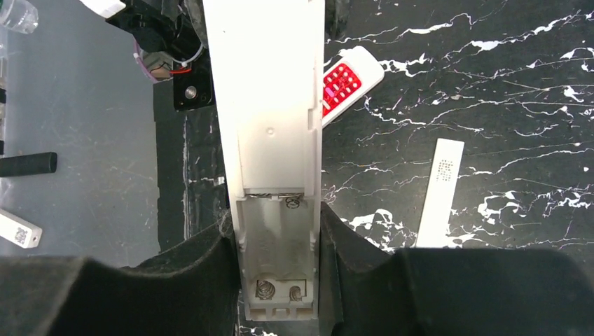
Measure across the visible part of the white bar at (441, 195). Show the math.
Physical span ~ 2.9 cm
Endpoints: (426, 192), (452, 197)
Span in pixels = sqrt((452 - 426)**2 + (197 - 192)**2) = 26 px
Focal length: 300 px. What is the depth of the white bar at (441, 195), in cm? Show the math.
Distance from the camera = focal length * physical span / span in pixels = 300 * 2.9 / 26 = 33.5 cm
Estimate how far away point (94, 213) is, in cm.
50.9
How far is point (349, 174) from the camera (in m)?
0.383
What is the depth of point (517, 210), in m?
0.324
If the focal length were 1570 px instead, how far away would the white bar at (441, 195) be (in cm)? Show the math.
Distance from the camera = focal length * physical span / span in pixels = 1570 * 2.9 / 26 = 175.1 cm
